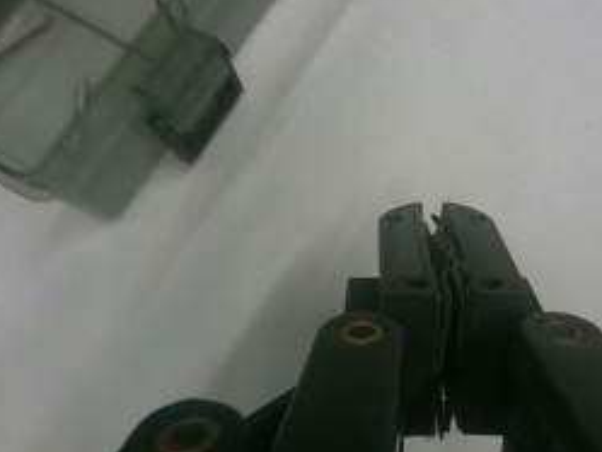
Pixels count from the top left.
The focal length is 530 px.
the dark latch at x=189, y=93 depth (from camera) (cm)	13
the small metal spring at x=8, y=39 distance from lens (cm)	17
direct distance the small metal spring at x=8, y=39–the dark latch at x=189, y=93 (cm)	7
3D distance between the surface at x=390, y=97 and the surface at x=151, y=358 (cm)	10
